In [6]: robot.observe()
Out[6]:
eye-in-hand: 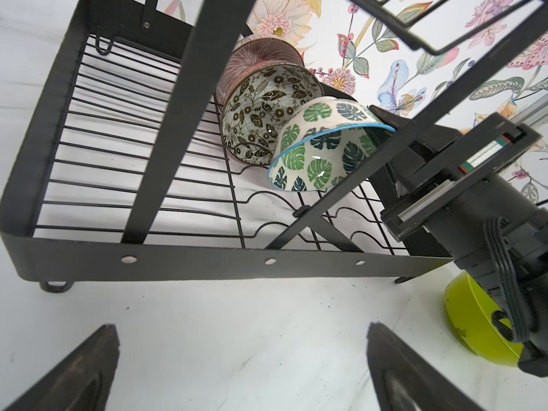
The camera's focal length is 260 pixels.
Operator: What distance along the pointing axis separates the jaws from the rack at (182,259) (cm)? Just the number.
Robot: 7.2
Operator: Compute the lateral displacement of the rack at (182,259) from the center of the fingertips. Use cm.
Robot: left 3.8
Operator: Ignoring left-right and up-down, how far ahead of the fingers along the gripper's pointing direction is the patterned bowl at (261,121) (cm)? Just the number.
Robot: 27.5
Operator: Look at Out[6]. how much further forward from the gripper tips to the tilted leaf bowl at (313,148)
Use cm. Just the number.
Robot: 21.3
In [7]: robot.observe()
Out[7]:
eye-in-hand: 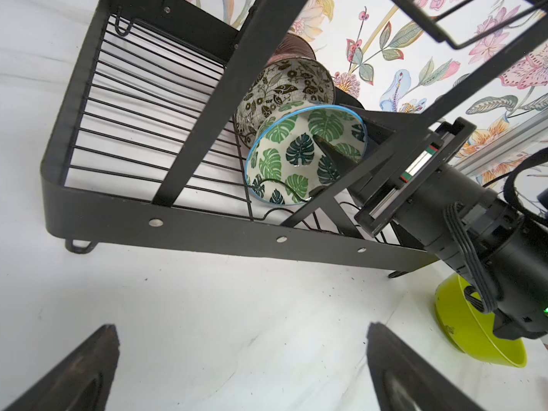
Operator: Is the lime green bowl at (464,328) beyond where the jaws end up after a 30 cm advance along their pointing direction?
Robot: no
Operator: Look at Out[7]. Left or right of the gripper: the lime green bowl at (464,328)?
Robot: right
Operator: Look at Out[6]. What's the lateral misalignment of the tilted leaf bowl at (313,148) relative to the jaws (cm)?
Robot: right 8.0
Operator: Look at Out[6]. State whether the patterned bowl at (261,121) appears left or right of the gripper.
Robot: right
